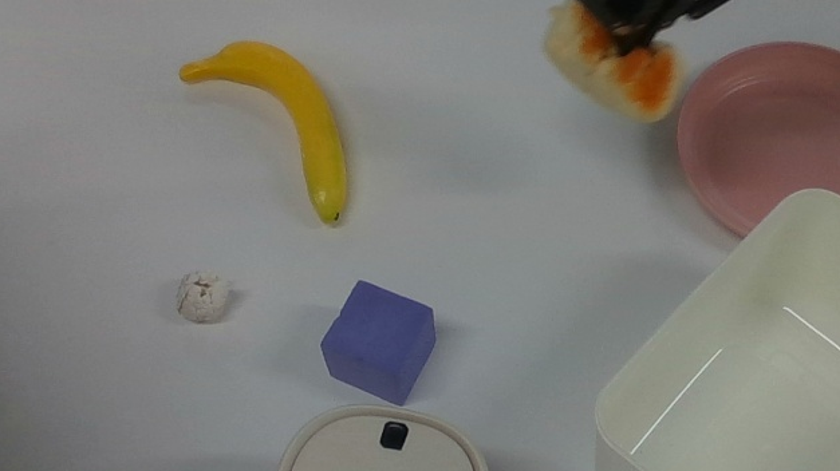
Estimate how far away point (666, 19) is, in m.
0.78
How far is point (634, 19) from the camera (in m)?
0.77
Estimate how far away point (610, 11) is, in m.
0.75
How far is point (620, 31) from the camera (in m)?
0.79
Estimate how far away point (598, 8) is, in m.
0.74
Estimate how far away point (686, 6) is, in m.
0.76
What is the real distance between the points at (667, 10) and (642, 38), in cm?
4.1
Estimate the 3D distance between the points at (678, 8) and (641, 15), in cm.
2.4
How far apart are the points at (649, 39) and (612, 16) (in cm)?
5.1
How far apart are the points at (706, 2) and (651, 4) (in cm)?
4.5
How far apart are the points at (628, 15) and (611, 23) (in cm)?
1.4
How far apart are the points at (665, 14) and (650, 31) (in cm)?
2.3
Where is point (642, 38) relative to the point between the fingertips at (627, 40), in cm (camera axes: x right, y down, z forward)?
0.8, 0.2, -1.6
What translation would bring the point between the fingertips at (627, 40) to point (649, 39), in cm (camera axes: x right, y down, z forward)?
1.2, 0.4, -2.0
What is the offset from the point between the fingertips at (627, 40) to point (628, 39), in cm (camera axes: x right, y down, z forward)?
-0.2, 0.5, -2.6
